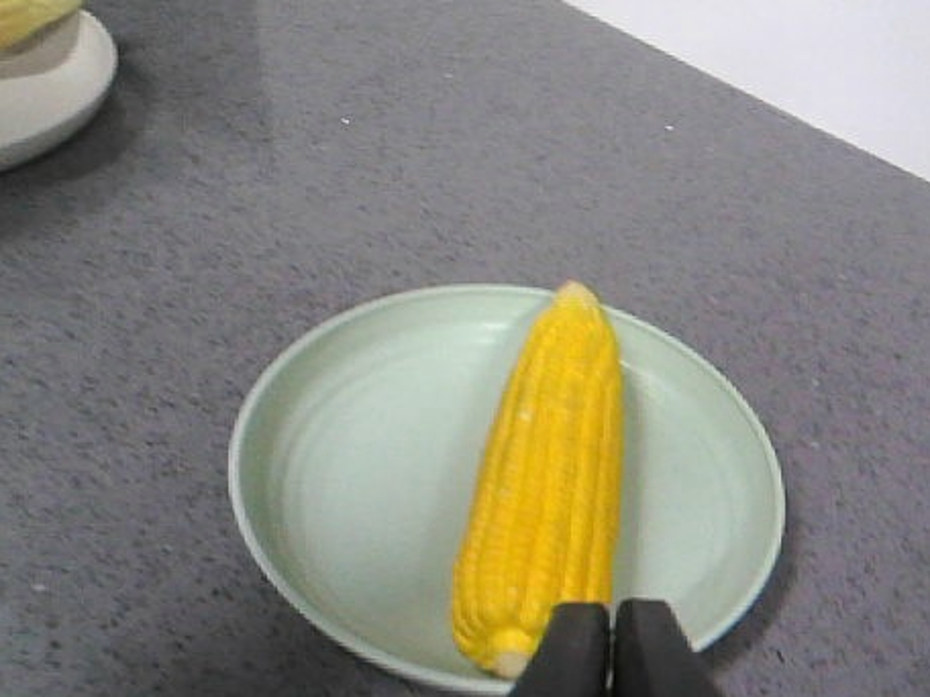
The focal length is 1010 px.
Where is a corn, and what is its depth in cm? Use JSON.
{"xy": [537, 553], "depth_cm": 30.8}
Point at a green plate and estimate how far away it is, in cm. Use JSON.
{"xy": [359, 435], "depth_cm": 36.3}
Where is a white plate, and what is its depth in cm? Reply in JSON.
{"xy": [29, 98], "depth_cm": 46.1}
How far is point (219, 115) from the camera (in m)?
0.502
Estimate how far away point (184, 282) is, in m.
0.413
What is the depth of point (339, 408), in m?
0.367
